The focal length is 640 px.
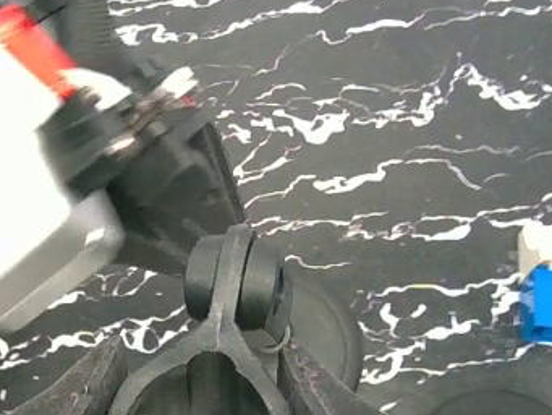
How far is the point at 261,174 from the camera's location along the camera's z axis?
50.0cm

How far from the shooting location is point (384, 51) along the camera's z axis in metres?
0.548

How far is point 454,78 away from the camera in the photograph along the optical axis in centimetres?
53.0

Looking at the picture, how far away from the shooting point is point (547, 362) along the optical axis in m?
0.420

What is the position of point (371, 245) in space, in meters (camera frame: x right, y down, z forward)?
(0.068, 0.028, 0.466)

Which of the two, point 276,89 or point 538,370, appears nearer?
point 538,370

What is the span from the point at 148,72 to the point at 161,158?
2.7 cm

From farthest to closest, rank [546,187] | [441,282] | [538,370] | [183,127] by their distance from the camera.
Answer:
1. [546,187]
2. [441,282]
3. [538,370]
4. [183,127]

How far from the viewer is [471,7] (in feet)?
1.848

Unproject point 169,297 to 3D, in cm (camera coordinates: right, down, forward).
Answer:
(-7.8, 6.5, 45.5)

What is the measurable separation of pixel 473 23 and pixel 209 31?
0.722 ft

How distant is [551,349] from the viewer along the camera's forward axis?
424 millimetres

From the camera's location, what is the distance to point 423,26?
0.557m

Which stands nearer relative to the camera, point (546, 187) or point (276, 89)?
point (546, 187)

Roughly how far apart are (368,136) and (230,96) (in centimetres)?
11.8

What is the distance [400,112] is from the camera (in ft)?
1.700

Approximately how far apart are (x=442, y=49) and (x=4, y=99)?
460mm

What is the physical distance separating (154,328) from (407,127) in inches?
9.72

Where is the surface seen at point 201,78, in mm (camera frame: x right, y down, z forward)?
(-64, -108, 548)

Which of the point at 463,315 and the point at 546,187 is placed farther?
the point at 546,187

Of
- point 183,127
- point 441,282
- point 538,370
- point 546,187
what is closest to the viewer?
point 183,127

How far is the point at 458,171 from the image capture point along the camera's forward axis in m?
0.491

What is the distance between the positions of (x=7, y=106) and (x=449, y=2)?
49.6 cm
